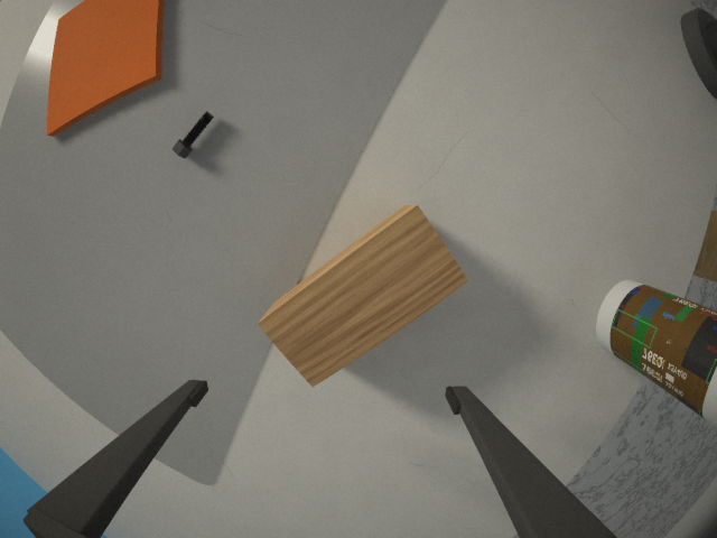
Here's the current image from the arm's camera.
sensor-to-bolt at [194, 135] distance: 0.141 m
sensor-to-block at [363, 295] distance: 0.129 m
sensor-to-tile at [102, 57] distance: 0.127 m
